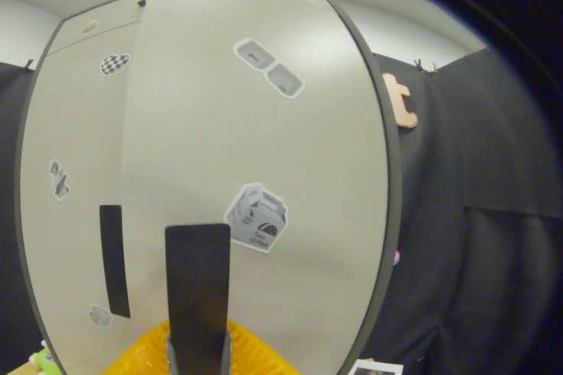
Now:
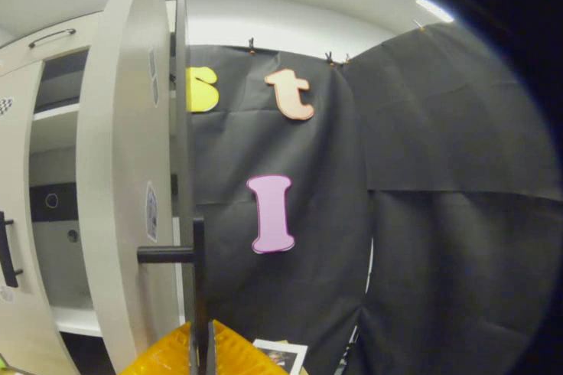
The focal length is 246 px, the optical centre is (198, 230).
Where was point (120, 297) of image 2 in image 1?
moved
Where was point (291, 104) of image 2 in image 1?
[398, 110]
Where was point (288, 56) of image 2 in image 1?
[385, 60]
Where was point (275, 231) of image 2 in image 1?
hidden
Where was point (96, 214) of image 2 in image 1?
moved
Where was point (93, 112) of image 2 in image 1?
moved
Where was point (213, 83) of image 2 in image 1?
hidden
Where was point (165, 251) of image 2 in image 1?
moved
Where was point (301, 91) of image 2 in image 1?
[404, 97]
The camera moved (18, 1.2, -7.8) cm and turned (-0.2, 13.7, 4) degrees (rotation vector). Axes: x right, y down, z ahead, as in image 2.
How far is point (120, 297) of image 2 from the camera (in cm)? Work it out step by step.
Match in image 1: it moved, so can't triangulate
Depth by eye ≈ 10.0 cm
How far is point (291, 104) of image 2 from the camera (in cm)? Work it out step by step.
Match in image 1: (398, 110)
Lens distortion: too large to triangulate
Depth by eye ≈ 81.6 cm
